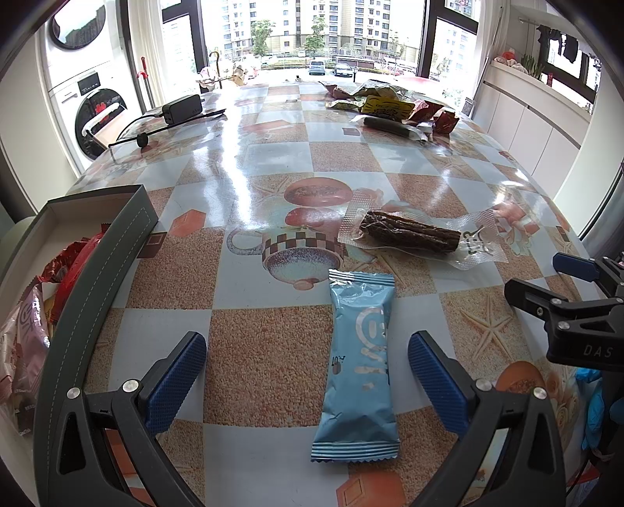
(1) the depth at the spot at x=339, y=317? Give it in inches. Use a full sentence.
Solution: The camera is separated from the spot at x=339, y=317 by 4.2 in.
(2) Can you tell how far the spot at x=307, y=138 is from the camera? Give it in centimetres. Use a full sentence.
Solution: The spot at x=307, y=138 appears at a camera distance of 24.1 cm.
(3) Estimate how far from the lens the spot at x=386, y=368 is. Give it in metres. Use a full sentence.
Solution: The z-distance from the camera to the spot at x=386, y=368 is 0.091 m.
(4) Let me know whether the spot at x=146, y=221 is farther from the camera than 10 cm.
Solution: Yes
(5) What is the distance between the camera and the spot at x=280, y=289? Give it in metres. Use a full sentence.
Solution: In this image, the depth of the spot at x=280, y=289 is roughly 0.131 m.
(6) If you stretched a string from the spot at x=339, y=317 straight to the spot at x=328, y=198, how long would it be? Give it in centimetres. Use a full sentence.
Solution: distance from the spot at x=339, y=317 to the spot at x=328, y=198 is roughly 10.1 cm
